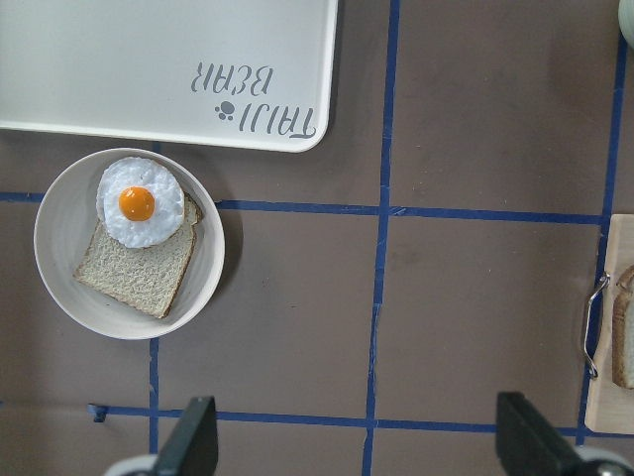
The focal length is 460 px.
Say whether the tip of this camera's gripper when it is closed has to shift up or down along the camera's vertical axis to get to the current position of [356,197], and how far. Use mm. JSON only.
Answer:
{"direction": "up", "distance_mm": 102}

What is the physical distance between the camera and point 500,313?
1.650ft

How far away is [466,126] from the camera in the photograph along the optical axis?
1.583 feet

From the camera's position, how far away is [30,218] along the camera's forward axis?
50.3 cm

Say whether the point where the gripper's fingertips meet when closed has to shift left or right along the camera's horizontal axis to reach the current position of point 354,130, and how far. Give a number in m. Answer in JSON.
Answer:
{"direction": "right", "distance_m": 0.026}

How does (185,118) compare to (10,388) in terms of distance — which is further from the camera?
(10,388)

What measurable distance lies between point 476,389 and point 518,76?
338 mm

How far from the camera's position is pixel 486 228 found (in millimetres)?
493

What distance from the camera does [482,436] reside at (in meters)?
0.518

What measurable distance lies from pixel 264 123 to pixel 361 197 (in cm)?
12.9

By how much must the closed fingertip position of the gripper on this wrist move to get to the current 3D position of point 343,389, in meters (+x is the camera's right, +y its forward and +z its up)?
(0.016, 0.354, -0.110)

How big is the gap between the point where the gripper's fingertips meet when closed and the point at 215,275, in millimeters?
343

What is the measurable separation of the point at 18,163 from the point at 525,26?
555 millimetres

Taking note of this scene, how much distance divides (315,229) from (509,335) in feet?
0.797

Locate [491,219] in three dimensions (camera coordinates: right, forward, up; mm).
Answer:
(186, 492, 21)

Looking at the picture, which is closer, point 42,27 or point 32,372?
point 42,27

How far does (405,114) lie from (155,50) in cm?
27.0

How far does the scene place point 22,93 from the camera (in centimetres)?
48.7

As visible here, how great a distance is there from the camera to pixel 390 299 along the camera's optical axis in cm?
50.3

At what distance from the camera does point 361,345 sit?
1.670 ft

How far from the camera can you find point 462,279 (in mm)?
499

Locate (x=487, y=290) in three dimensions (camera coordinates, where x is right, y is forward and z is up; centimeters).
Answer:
(18.5, 50.0, -5.5)

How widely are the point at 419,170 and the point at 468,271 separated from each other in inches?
4.78

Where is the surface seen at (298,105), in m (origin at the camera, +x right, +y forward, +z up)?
(-0.020, 0.483, 0.140)
